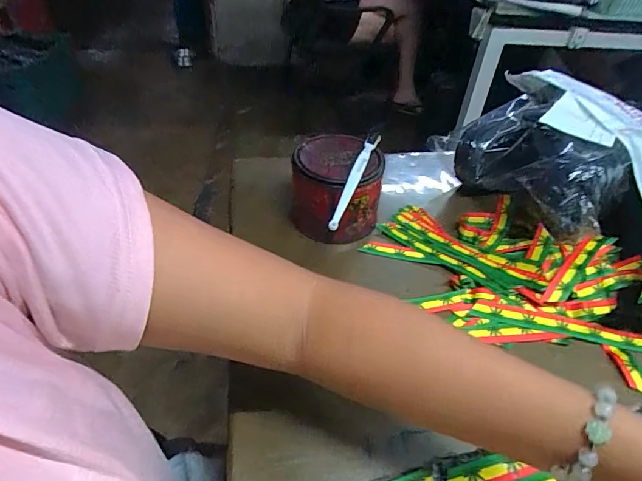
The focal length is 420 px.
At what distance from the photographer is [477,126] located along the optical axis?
1.790ft

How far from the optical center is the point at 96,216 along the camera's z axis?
0.615ft

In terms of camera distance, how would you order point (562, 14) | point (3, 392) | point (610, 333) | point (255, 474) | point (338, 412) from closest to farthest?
point (3, 392), point (255, 474), point (338, 412), point (610, 333), point (562, 14)

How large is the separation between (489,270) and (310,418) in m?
0.250

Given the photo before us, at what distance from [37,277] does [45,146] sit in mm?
57

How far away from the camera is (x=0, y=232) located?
16.3 centimetres

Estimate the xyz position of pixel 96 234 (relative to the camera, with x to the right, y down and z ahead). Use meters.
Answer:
(-0.098, -0.003, 0.188)

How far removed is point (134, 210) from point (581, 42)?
143.8cm

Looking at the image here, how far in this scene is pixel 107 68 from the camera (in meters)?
0.576

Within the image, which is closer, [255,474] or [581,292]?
[255,474]

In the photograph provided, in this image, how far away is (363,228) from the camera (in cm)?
50.3

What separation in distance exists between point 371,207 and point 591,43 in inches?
46.65

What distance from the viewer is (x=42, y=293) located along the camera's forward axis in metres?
0.182

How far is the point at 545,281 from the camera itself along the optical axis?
1.420 feet

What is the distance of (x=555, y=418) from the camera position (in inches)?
8.28

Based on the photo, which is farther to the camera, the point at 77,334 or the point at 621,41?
the point at 621,41

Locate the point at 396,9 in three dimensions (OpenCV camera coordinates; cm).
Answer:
(35.8, -109.4, 197.9)

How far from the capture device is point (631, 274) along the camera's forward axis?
44.3 cm

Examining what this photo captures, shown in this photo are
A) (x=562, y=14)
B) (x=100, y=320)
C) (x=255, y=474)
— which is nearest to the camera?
(x=100, y=320)

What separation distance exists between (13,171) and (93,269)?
4.9cm

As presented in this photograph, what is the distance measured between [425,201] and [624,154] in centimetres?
24.5

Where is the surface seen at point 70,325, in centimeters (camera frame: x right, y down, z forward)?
(-11.8, 4.0, 20.3)
